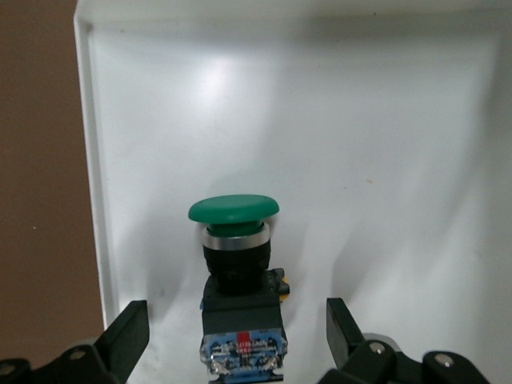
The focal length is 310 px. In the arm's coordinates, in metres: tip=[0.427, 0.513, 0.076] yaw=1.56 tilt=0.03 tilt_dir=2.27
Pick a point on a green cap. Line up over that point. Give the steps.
Green cap: at (230, 215)
Where the gripper would land: (237, 305)
Gap right in the picture ≈ 0.000 m
Gap up in the picture ≈ 0.055 m
Picture right, in the arm's axes = (cos(yaw), sin(yaw)) = (cos(1.56), sin(1.56)) = (0.011, 1.000)
Picture up, in the arm's axes = (-sin(yaw), cos(yaw)) = (-1.000, 0.011)
Move = gap right × picture right + gap up × picture up = 0.000 × (0.011, 1.000) + 0.055 × (-1.000, 0.011) = (-0.055, 0.001) m
Goal = tip + move = (0.427, 0.513) + (-0.055, 0.001) = (0.372, 0.514) m
Length of the move = √((-0.055)² + 0.001²) = 0.055 m
Lined up before moving (within 0.02 m)? 0.055 ≥ 0.02, so no
